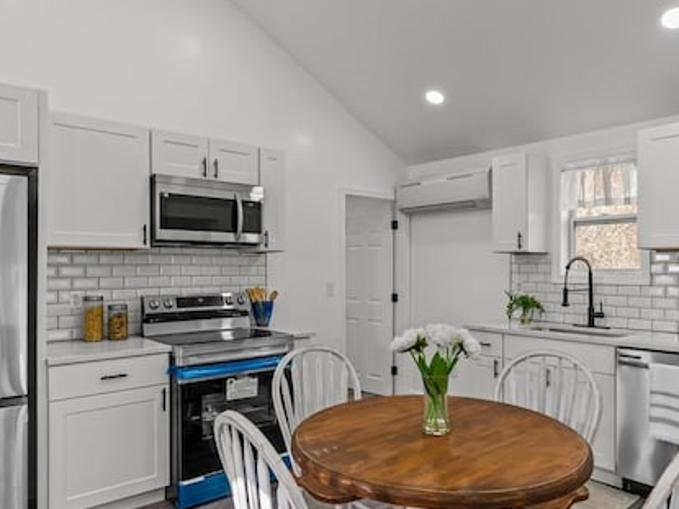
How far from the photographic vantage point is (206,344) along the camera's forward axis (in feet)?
10.3

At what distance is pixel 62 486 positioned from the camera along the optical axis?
2.73m

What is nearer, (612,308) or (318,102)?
(612,308)

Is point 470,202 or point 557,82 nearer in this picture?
point 557,82

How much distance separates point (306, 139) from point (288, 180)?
0.42 meters

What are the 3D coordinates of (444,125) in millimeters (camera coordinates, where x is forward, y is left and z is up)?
(4708, -913, 1125)

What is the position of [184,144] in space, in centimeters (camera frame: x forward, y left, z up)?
(350, 100, 71)

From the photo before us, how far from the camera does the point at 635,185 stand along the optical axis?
12.8ft

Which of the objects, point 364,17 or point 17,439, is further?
point 364,17

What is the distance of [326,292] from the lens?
15.5 ft

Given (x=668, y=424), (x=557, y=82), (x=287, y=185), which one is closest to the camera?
(x=668, y=424)

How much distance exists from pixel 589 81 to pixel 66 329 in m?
3.78

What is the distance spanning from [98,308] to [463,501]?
269cm

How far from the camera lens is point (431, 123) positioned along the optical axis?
476 cm

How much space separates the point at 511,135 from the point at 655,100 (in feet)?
3.70

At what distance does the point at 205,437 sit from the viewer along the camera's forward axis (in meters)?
3.15

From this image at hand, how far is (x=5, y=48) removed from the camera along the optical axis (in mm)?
3147

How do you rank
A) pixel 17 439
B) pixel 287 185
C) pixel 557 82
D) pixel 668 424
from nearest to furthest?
1. pixel 17 439
2. pixel 668 424
3. pixel 557 82
4. pixel 287 185

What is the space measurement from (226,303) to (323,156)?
1605 mm

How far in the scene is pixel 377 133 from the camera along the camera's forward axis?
5171 millimetres

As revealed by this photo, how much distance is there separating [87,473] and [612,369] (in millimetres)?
3086

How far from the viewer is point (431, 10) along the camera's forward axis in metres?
3.60

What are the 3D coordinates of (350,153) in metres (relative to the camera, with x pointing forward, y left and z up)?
(4.98, -0.11, 0.93)
